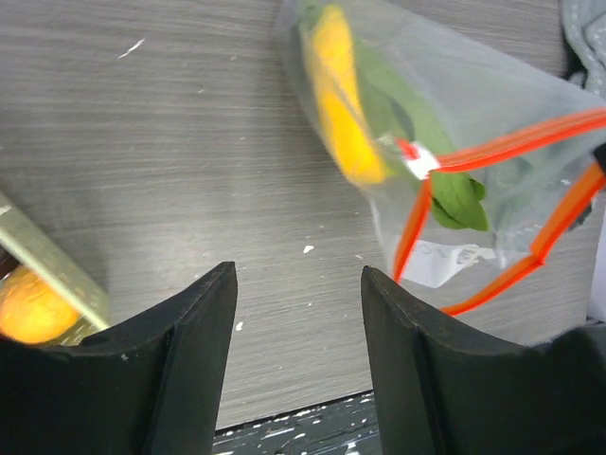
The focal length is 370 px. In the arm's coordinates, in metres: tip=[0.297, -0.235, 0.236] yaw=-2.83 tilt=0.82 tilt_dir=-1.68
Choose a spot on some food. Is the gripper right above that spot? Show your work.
Food: at (36, 315)
Going straight down, the gripper lands at: (206, 212)
Error right in the image ~ -0.127 m
Error up in the image ~ -0.060 m
Image right, in the arm's axes = (cos(yaw), sin(yaw)) = (cos(-2.83), sin(-2.83)) = (-0.952, -0.307)
Image up, in the arm's axes = (-sin(yaw), cos(yaw)) = (0.307, -0.952)
Move = error right * image right + error up * image up = -0.127 * (-0.952, -0.307) + (-0.060) * (0.307, -0.952) = (0.102, 0.096) m
Target = tip + move = (0.297, -0.235) + (0.102, 0.096) = (0.399, -0.139) m
Distance to move = sqrt(0.102**2 + 0.096**2) = 0.140 m
Lined up (within 0.02 m)? 0.140 >= 0.02, so no
